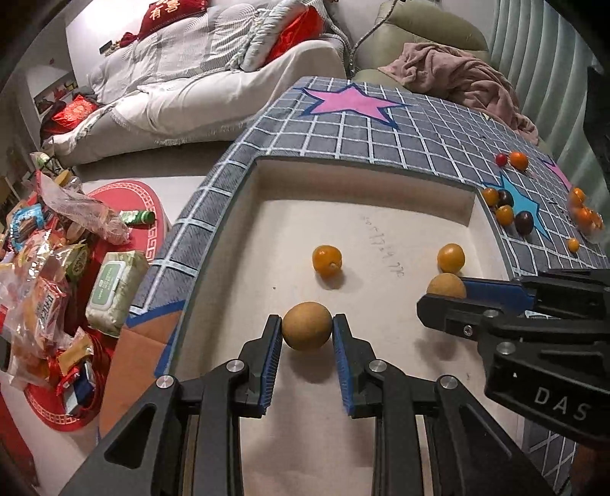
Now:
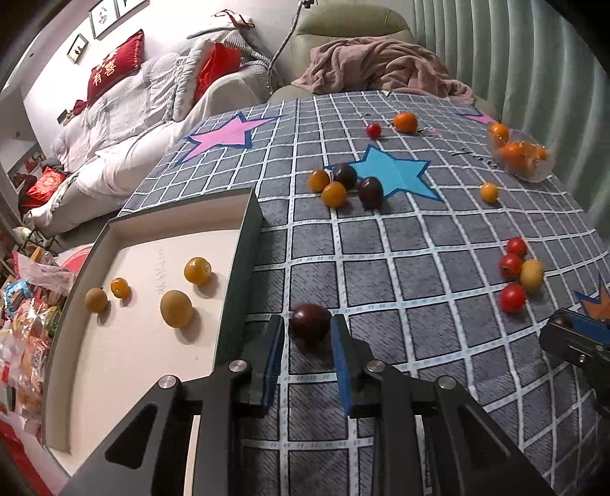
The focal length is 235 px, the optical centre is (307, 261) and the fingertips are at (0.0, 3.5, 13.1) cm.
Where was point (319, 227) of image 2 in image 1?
[503, 241]
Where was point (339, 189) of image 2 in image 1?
[512, 213]
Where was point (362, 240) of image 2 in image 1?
[526, 261]
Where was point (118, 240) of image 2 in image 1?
[259, 186]
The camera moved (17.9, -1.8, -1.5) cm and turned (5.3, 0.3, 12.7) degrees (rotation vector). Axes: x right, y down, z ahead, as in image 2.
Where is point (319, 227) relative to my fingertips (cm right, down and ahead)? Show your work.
In image 1: (503, 241)
Lens distortion: too large to triangulate
Depth ≈ 19.8 cm
Right of the camera = (x − centre x) × depth ÷ focal length = (319 − 307) × 19.8 ÷ 235 = 1.0 cm
Down from the camera = (y − centre y) × depth ÷ focal length = (227 − 261) × 19.8 ÷ 235 = -2.9 cm
From the fingertips = (right, down, depth) − fingertips = (1.0, -2.9, 19.8) − (0.0, 3.5, 13.1) = (1.0, -6.4, 6.7) cm
Between the fingers? no
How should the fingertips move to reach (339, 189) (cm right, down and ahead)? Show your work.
In image 1: (512, 213)
Lens distortion: too large to triangulate
Depth ≈ 20.3 cm
Right of the camera ≈ 2.9 cm
Down from the camera ≈ -6.5 cm
From the fingertips = (right, down, depth) − fingertips = (2.9, -6.5, 20.3) − (0.0, 3.5, 13.1) = (2.9, -10.0, 7.2) cm
Between the fingers? no
